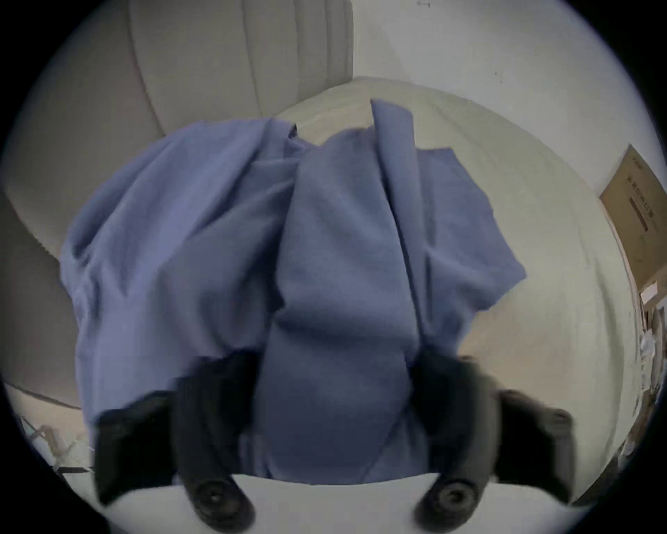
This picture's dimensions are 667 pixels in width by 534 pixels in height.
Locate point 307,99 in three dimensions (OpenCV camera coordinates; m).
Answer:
(-0.053, -0.343, 0.305)

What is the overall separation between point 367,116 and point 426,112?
0.492 ft

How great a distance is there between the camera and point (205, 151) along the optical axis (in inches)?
6.66

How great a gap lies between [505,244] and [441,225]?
0.087 meters

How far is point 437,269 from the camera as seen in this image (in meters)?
0.142

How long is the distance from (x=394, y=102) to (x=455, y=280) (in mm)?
384

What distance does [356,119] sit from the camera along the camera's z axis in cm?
23.2

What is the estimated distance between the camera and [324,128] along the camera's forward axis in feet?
0.708

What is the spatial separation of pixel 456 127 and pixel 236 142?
1.161ft

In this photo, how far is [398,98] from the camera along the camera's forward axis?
12.54 inches

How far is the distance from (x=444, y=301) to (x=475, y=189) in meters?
0.169

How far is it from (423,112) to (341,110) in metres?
0.166

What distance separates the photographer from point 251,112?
0.219m

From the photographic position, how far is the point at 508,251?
15.9cm

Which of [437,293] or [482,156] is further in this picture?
[482,156]

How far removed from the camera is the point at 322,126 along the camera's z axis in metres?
0.219

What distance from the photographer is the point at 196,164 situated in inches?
6.49

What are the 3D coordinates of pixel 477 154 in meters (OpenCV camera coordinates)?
(0.204, -0.161, 0.200)

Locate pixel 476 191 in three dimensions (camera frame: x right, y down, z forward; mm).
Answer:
(182, -98, 198)
